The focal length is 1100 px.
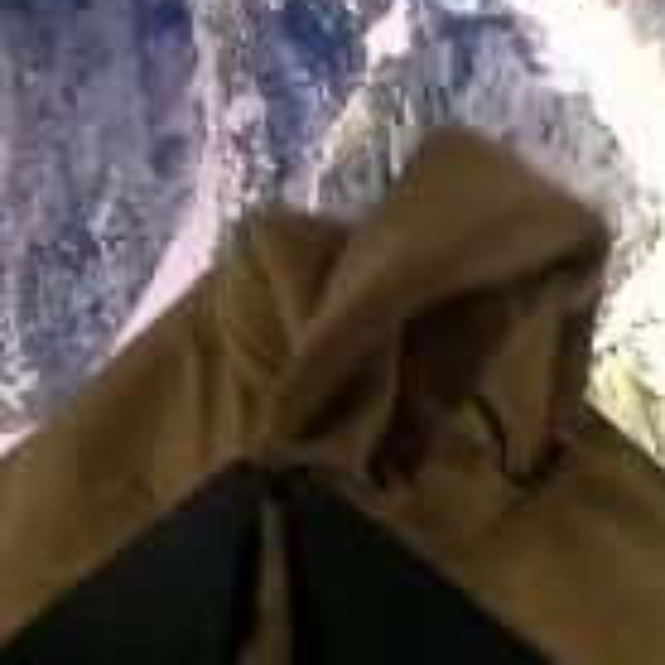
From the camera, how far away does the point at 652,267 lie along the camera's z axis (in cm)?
27.9

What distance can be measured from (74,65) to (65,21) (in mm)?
17

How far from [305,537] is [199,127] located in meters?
0.245

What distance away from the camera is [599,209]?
285mm

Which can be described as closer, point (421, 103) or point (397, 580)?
point (397, 580)

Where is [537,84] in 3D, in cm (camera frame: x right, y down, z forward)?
(5.3, -6.4, 29.2)

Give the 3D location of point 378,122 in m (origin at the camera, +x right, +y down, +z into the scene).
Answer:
(0.013, -0.060, 0.319)

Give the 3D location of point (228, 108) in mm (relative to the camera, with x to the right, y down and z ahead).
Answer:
(-33, -71, 350)

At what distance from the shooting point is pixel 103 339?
1.276 ft

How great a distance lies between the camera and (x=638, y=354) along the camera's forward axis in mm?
283

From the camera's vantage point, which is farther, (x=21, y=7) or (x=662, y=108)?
(x=21, y=7)

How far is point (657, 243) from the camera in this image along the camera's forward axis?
27.8 cm

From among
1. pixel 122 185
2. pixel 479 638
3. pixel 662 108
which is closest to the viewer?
pixel 479 638

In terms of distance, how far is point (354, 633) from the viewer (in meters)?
0.109

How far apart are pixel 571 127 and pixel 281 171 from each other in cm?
9.2

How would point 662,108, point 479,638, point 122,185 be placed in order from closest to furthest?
point 479,638
point 662,108
point 122,185

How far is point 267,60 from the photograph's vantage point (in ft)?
1.118

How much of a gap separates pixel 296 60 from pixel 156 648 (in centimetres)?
25.7

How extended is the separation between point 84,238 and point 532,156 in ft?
0.564

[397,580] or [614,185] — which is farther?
[614,185]

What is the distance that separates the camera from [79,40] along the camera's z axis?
15.26 inches

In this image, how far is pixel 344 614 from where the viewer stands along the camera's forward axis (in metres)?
0.113
